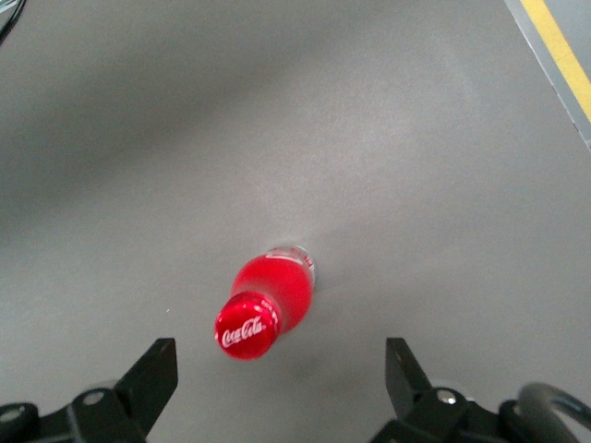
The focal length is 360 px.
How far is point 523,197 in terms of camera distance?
1.052 feet

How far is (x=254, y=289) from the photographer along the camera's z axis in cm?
17.3

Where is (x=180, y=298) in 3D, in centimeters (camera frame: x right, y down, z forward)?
(-11.4, 7.4, 34.0)

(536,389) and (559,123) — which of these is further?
(559,123)

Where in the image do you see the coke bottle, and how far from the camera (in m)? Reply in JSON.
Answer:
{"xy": [263, 309], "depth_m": 0.156}

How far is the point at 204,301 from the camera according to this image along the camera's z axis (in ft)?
1.113

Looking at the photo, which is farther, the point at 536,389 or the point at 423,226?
the point at 423,226

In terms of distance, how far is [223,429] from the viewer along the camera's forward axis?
1.109 feet

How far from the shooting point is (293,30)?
334 millimetres

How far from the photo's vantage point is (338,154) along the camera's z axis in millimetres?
331

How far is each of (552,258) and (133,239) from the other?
1.283ft

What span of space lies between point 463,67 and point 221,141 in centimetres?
23.4

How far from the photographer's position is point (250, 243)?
1.105ft

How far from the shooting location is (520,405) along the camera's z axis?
0.293 feet

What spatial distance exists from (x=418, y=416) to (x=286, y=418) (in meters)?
0.288

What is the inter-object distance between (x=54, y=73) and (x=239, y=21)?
0.190 metres

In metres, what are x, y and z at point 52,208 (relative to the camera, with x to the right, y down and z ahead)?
(-0.244, -0.014, 0.348)

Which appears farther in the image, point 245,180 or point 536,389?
point 245,180
